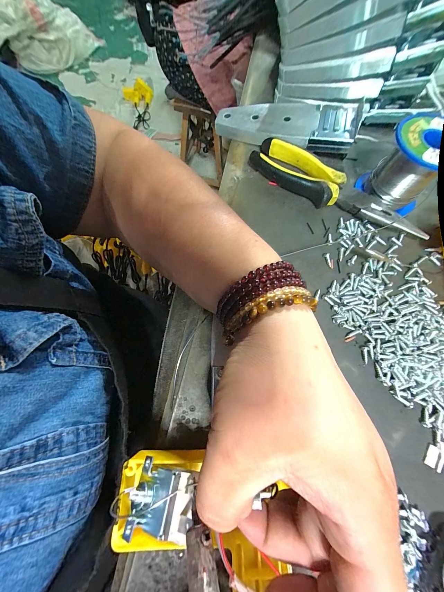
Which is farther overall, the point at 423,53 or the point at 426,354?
the point at 423,53

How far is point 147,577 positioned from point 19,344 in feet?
0.55

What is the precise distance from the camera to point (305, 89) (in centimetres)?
26.6

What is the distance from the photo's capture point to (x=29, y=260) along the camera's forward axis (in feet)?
0.43

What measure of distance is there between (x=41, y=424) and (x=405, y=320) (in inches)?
11.02

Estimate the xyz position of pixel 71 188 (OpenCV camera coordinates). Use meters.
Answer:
(-0.115, -0.082, 0.164)

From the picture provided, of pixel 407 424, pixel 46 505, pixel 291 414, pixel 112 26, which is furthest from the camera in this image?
pixel 112 26

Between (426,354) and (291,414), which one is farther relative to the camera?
(426,354)

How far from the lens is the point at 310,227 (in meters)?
0.23

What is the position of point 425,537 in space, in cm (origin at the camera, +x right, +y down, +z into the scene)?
(13.8, 16.4, 14.5)

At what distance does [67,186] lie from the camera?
0.16 meters

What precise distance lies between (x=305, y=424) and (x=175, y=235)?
0.12 m

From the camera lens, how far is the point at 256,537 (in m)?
0.10

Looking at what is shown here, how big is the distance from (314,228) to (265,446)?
8.37 inches

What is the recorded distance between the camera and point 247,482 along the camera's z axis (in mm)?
77

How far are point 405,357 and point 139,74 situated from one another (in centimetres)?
191.7

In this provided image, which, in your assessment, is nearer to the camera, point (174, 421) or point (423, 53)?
point (174, 421)

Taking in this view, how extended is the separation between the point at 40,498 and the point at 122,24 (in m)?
2.28

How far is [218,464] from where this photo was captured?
0.258ft

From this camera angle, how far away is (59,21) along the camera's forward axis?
117.8 cm

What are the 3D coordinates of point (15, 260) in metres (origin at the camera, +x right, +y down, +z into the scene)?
(-0.123, -0.021, 0.127)

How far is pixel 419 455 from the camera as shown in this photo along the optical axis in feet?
0.53

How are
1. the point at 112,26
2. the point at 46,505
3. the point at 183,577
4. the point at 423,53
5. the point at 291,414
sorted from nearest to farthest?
the point at 291,414
the point at 46,505
the point at 183,577
the point at 423,53
the point at 112,26
